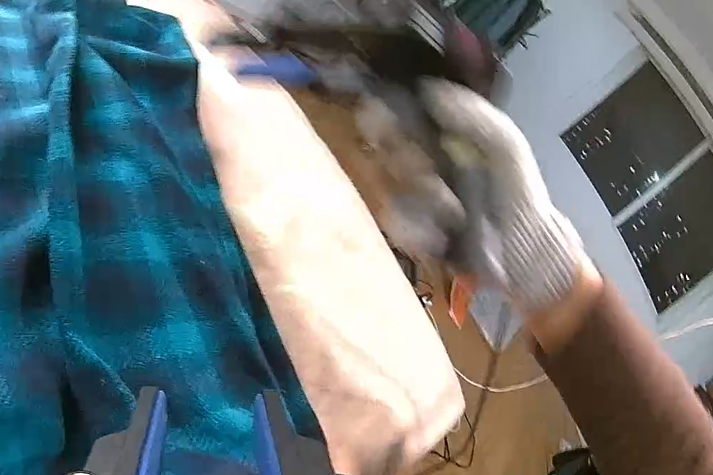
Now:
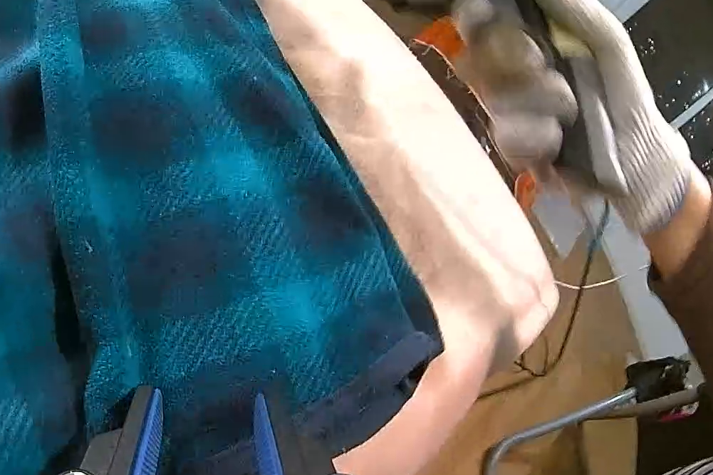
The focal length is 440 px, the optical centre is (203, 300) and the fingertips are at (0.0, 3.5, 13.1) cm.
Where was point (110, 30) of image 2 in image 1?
[99, 204]
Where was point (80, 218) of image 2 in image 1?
[83, 357]
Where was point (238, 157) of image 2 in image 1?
[186, 326]
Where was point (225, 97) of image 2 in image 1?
[179, 275]
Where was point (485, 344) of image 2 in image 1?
[380, 454]
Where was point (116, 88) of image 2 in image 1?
[103, 260]
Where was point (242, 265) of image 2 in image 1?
[190, 399]
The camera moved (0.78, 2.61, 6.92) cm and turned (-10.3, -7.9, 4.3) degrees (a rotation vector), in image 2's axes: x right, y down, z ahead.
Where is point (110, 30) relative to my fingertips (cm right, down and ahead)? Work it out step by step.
In image 1: (99, 204)
Lens distortion: too large to triangulate
Depth by eye ≈ 15.3 cm
Right of the camera ≈ -3.8 cm
Down from the camera ≈ -11.0 cm
From the fingertips = (right, down, depth) − fingertips = (-3.8, -11.0, 15.3) − (0.0, 3.5, 13.1) = (-3.8, -14.5, 2.2) cm
Is that point where the fingertips would close? no
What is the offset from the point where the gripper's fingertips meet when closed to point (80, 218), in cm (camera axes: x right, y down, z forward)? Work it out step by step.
In image 1: (83, 357)
Lens distortion: too large to triangulate
Depth by eye ≈ 12.0 cm
Right of the camera ≈ -3.5 cm
Down from the camera ≈ -2.3 cm
From the fingertips = (right, down, depth) − fingertips = (-3.5, -2.3, 12.0) − (0.0, 3.5, 13.1) = (-3.5, -5.8, -1.1) cm
Is that point where the fingertips would close? no
